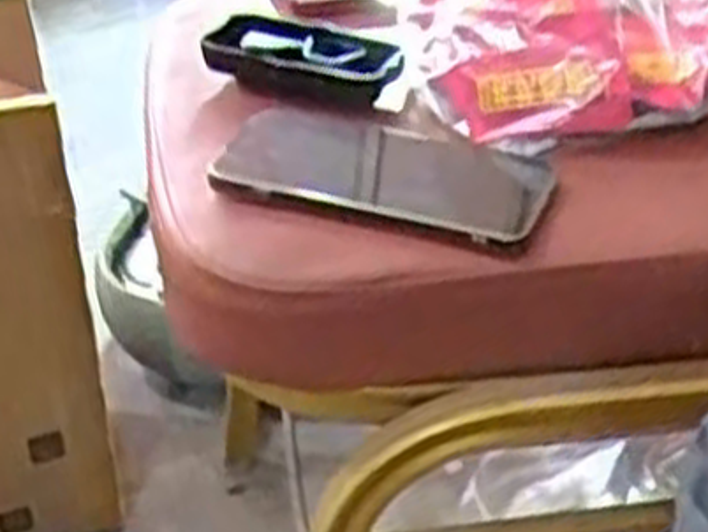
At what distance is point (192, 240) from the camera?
69.0 cm

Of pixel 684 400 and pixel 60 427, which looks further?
pixel 60 427

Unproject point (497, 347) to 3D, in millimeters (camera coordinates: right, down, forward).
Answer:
(70, 40, 677)

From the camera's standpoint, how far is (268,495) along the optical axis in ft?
4.165

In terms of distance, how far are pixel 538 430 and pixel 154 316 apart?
74.5 cm

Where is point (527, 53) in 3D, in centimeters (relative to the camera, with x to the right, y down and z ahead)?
(9.5, -11.6, 75.1)

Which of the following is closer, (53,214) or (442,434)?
(442,434)

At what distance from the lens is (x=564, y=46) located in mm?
737

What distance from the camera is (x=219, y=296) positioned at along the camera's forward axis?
0.674 meters

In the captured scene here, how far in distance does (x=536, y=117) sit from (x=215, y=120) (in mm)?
184

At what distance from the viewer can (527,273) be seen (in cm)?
66.9

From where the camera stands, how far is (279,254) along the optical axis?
26.28 inches

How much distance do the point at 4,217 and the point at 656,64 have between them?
0.498m

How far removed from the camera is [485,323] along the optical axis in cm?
67.1

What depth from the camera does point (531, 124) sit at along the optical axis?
74.5 cm

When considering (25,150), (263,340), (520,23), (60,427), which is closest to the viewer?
(263,340)

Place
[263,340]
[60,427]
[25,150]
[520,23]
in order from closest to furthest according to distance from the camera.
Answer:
1. [263,340]
2. [520,23]
3. [25,150]
4. [60,427]

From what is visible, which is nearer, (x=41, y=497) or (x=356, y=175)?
(x=356, y=175)

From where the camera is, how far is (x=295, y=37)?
0.803m

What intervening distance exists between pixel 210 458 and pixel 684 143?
69.3 cm

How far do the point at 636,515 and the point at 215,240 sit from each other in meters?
0.262

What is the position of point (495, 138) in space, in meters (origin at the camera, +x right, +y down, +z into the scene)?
(0.078, -0.070, 0.761)

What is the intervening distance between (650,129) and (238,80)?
0.238 m
